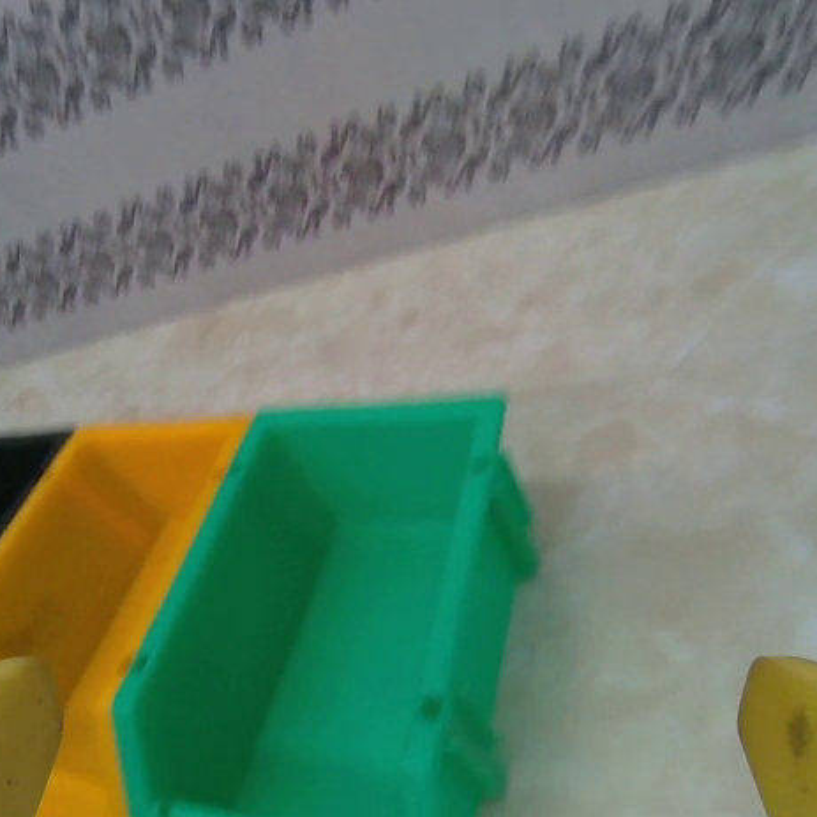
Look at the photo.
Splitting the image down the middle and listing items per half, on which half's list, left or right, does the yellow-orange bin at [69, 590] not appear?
right
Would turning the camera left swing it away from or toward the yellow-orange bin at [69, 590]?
toward
